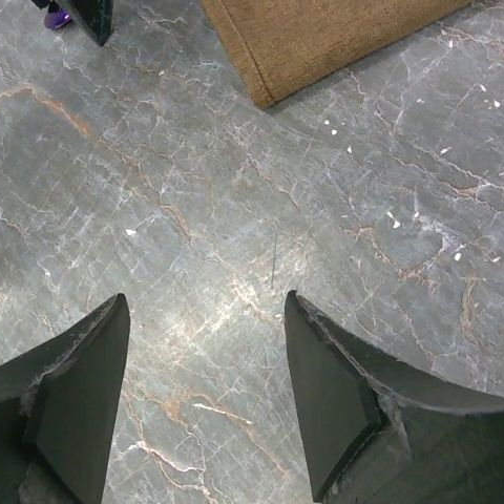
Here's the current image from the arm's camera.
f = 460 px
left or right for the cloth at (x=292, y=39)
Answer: right
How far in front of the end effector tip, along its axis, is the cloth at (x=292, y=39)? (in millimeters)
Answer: 157mm
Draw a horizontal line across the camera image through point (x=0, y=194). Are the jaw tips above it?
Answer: no
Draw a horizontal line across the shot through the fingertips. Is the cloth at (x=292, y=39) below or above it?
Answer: above
